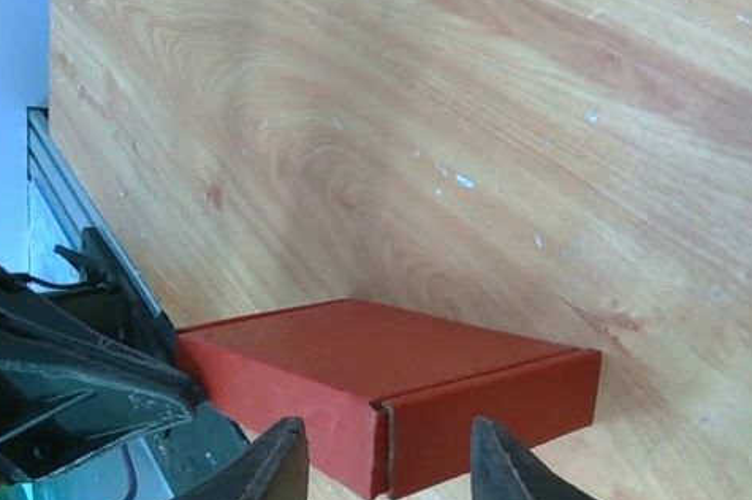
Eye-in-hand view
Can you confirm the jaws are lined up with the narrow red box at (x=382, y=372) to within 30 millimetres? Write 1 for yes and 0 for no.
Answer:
1
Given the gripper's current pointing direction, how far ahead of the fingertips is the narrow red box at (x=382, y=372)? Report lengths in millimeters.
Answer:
32 millimetres.
